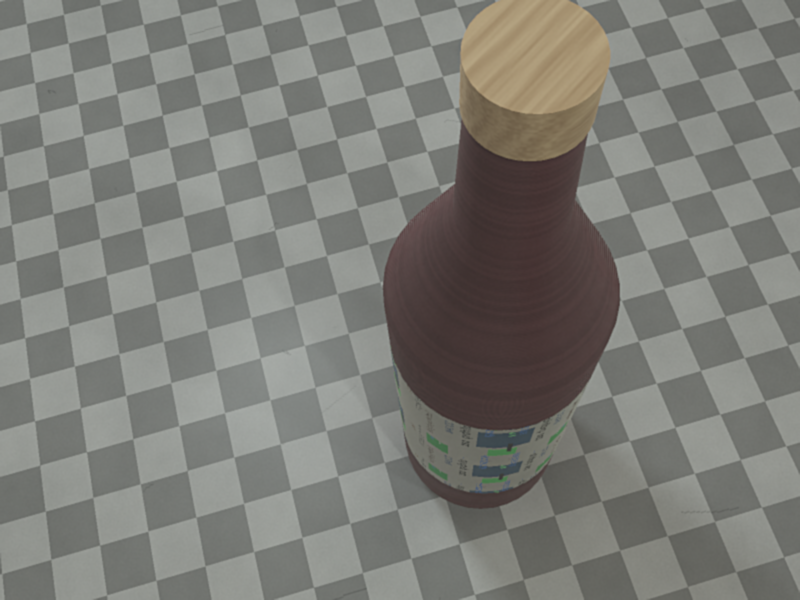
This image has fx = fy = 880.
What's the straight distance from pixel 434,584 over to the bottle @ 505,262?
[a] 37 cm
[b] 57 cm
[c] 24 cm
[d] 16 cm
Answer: c
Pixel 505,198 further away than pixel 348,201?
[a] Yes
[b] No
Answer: b
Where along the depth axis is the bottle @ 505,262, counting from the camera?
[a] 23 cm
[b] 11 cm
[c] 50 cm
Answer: a
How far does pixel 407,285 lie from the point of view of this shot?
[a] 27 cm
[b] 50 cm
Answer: a
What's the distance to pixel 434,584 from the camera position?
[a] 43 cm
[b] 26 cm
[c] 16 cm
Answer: a
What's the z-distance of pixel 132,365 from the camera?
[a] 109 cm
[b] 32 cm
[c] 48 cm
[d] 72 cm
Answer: c
